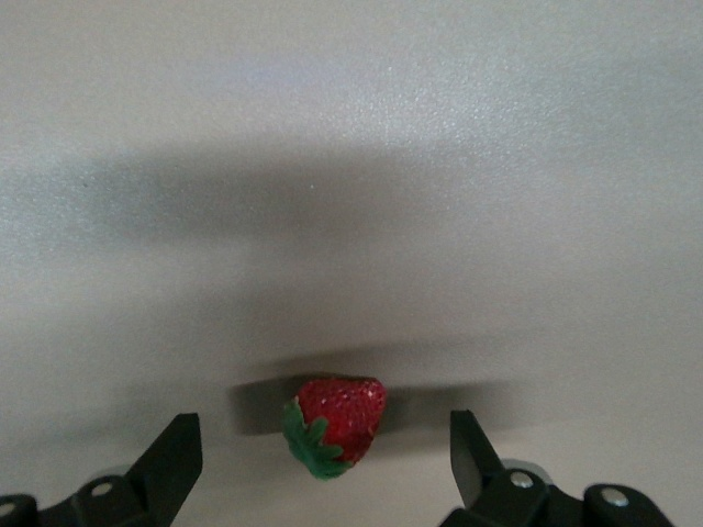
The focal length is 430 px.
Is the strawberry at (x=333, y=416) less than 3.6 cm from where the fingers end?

Yes.

